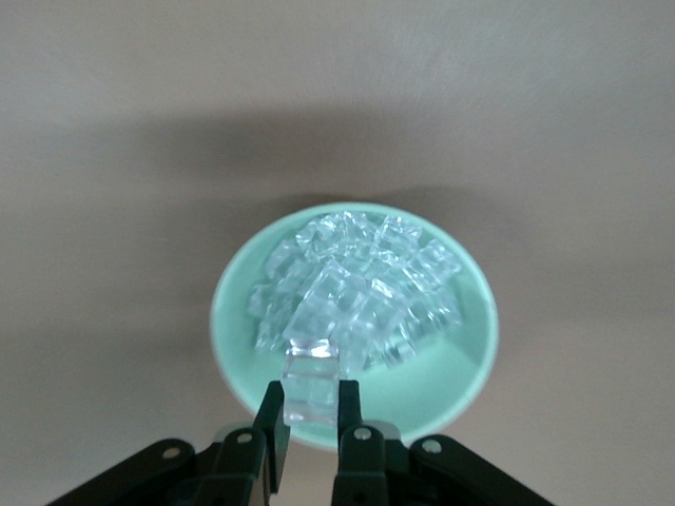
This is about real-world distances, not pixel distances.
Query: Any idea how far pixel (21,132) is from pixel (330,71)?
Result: 6.9in
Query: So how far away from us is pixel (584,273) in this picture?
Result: 9.2in
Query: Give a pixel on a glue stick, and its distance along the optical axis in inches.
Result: I can't tell, because I don't see any glue stick.
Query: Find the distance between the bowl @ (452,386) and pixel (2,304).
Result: 11.3in
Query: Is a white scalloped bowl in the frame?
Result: no
